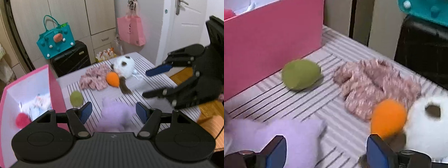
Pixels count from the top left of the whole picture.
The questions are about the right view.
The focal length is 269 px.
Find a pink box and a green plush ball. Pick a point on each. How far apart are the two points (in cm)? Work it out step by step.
Pink box: pixel (258, 33), depth ≈ 32.7 cm
Green plush ball: pixel (301, 75), depth ≈ 34.7 cm
Offset in the image plane ≈ 7.5 cm
Depth offset = 34.7 - 32.7 = 2.0 cm
Straight-line distance = √(offset in the image plane² + depth offset²) = √(7.5² + 2.0²) = 7.8 cm
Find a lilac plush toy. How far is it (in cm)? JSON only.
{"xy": [293, 141], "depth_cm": 25.0}
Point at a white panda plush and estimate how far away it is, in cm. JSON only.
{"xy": [441, 127], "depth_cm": 25.2}
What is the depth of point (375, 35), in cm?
123.7
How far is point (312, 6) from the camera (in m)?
0.381
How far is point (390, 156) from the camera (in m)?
0.105
